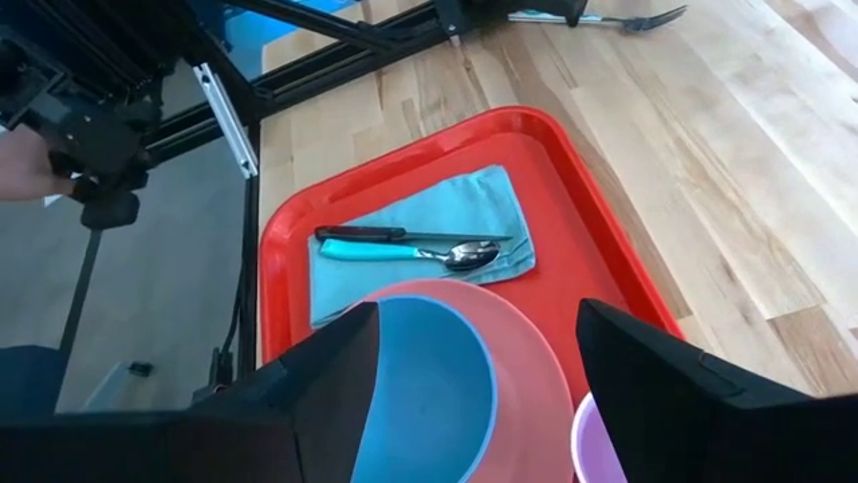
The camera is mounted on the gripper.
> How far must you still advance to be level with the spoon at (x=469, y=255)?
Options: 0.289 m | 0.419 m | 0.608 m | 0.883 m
0.289 m
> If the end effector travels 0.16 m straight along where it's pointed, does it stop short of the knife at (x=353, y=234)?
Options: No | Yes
Yes
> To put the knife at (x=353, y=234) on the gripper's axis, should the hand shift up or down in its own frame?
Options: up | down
down
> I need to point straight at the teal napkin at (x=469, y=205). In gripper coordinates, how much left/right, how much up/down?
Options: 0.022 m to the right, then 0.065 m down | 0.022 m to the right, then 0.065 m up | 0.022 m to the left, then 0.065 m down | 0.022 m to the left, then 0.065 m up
0.022 m to the right, then 0.065 m down
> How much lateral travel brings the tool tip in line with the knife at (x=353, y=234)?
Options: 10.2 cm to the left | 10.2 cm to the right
10.2 cm to the left
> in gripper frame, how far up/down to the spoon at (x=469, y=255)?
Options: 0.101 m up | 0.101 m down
0.101 m down
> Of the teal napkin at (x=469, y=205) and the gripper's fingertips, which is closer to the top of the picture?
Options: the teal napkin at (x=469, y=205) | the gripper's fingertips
the teal napkin at (x=469, y=205)
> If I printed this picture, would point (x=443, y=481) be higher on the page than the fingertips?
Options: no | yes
no
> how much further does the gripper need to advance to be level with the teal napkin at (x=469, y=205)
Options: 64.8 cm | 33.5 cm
33.5 cm
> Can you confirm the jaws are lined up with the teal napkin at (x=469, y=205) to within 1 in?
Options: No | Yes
No
